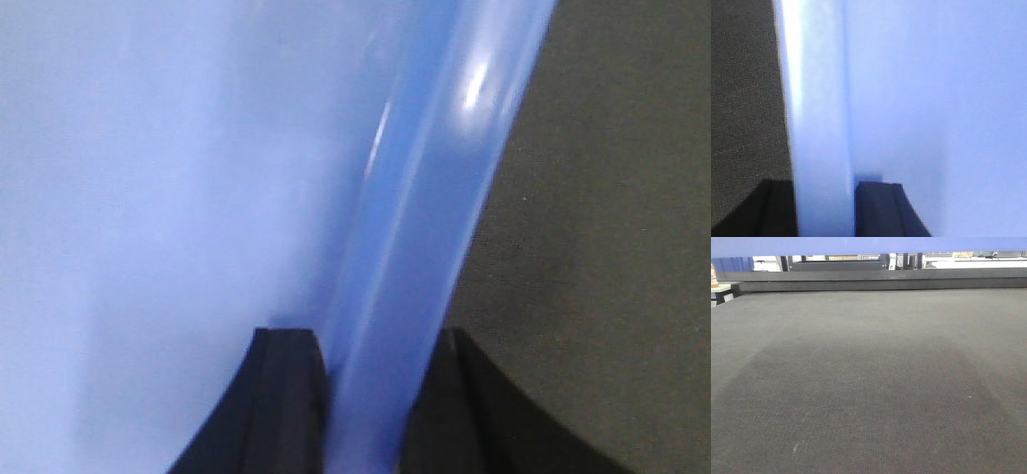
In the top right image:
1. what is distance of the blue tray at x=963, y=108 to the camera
5.9 inches
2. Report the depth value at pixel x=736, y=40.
12.3 inches
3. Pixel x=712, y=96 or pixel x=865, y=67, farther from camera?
pixel x=712, y=96
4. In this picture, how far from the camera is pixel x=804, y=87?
3.3 inches
